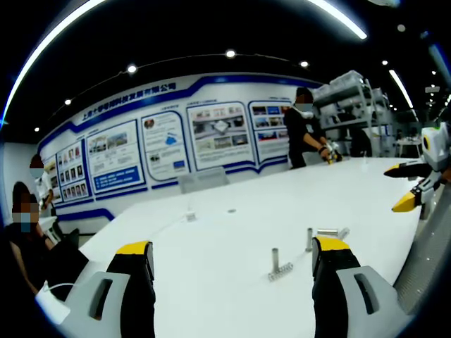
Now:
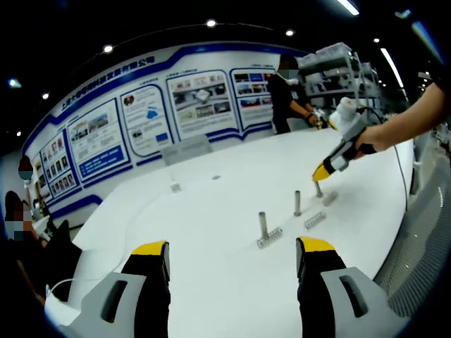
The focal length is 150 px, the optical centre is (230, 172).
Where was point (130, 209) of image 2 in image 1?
[142, 231]
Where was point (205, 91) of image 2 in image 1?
[224, 123]
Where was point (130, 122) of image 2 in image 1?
[148, 145]
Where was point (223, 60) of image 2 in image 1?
[241, 92]
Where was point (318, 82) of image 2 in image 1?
[332, 114]
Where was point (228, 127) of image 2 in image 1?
[245, 159]
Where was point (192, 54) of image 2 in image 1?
[213, 84]
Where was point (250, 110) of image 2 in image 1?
[267, 143]
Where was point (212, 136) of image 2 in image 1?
[229, 167]
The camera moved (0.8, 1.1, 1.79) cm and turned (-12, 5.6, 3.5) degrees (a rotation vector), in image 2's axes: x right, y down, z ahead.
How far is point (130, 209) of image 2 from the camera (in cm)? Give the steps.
In image 1: (142, 231)
Lens distortion: too large to triangulate
Depth by eye ≈ 48.9 cm
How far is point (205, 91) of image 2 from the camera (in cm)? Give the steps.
In image 1: (224, 123)
Lens distortion: too large to triangulate
Depth by eye ≈ 204.8 cm
